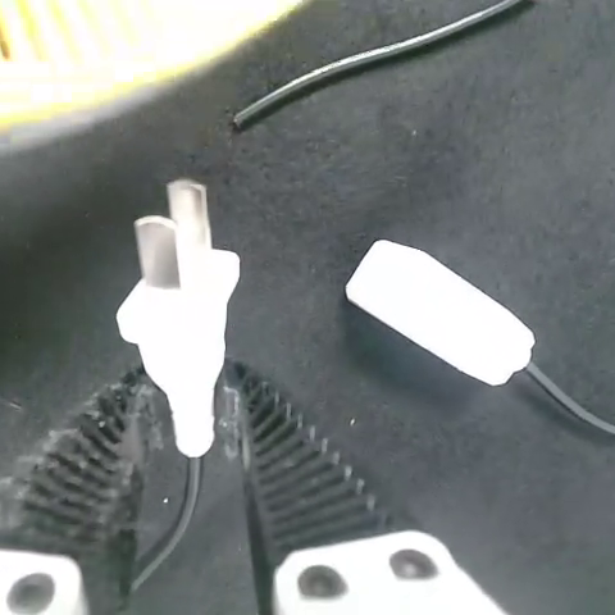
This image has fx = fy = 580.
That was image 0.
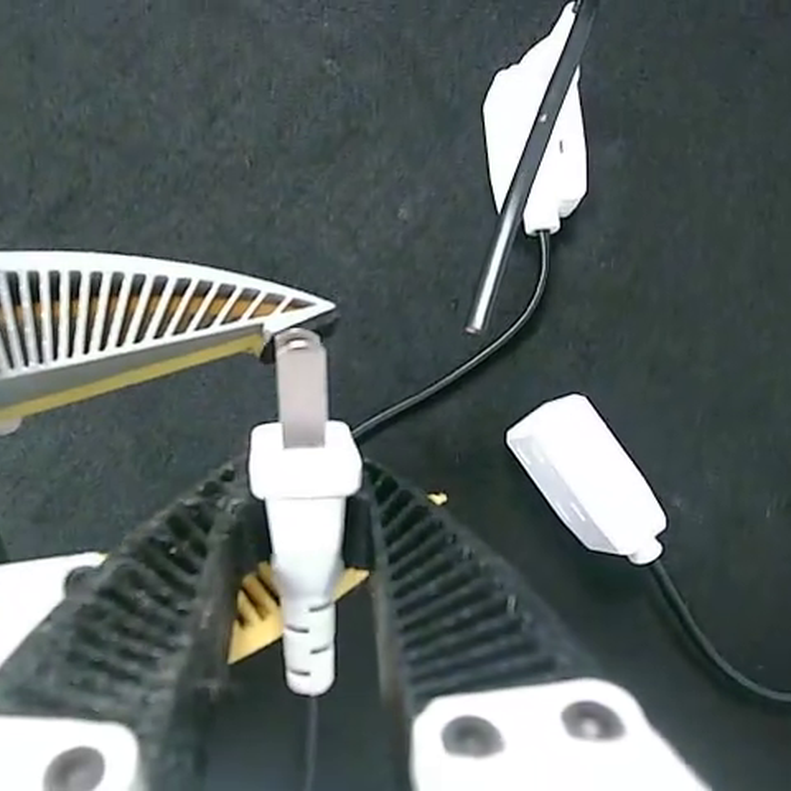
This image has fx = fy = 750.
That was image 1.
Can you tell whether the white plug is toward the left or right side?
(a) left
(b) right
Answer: b
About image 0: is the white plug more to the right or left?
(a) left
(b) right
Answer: a
